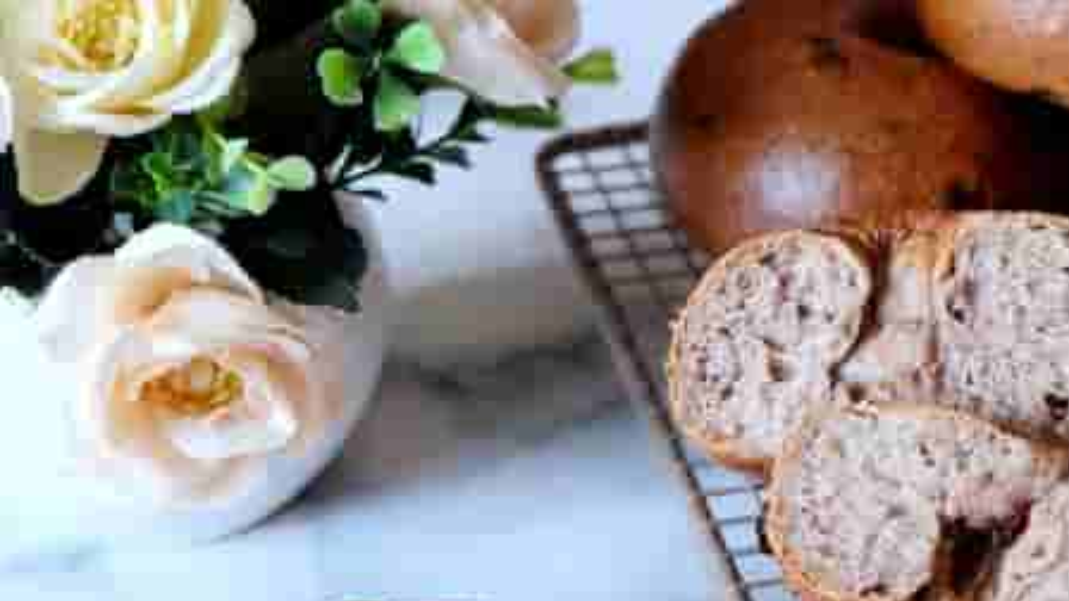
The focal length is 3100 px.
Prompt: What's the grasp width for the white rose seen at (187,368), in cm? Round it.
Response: 6 centimetres wide.

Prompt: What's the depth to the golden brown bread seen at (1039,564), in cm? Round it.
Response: Depth: 60 centimetres.

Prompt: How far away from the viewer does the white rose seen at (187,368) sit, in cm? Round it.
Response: Close to 65 centimetres.

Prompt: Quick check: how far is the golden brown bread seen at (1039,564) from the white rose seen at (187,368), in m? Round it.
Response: I'd say 0.18 metres.

